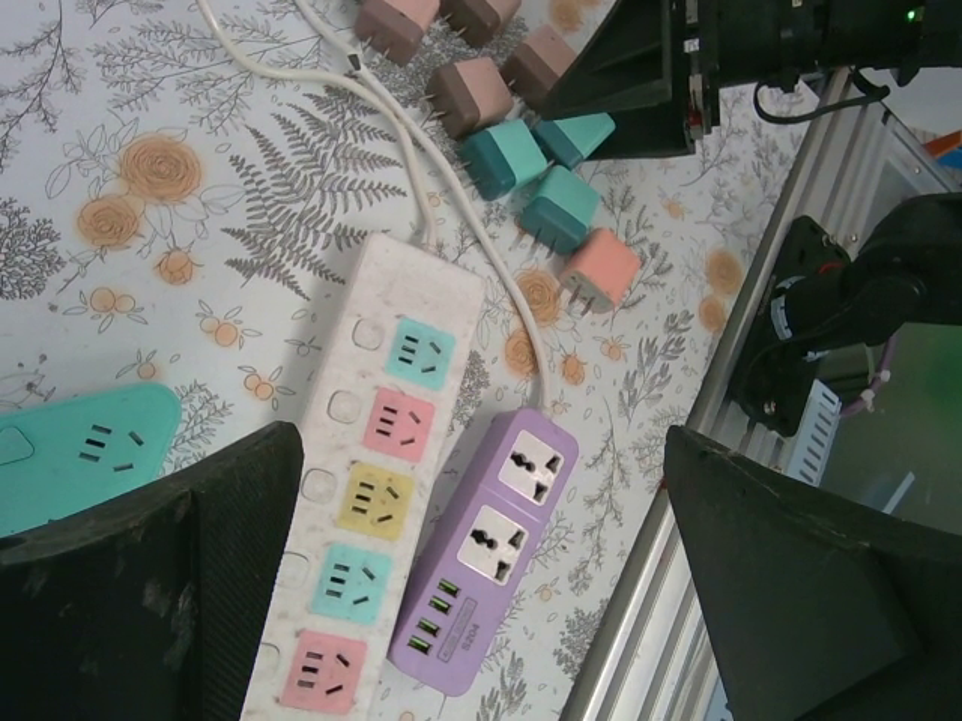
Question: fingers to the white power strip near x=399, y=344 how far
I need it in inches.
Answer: The gap from the gripper tips to the white power strip near x=399, y=344 is around 7.3 in.

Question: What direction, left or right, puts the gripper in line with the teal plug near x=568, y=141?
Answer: The side of the gripper that the teal plug near x=568, y=141 is on is the right.

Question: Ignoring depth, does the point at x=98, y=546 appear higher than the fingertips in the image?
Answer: No.

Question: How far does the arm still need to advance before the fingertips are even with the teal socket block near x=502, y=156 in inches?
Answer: Along where the gripper points, the separation between its tips and the teal socket block near x=502, y=156 is 10.5 in.

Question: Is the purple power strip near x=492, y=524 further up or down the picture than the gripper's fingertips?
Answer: The purple power strip near x=492, y=524 is further down in the picture.

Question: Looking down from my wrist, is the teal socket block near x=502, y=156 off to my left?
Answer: no

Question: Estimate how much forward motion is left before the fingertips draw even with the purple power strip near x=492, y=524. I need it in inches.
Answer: The approach depth from the fingertips to the purple power strip near x=492, y=524 is about 2.4 in.

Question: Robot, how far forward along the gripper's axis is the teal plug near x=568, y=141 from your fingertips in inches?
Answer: Moving straight along its axis, the tool tip reaches the level of the teal plug near x=568, y=141 after 11.4 in.

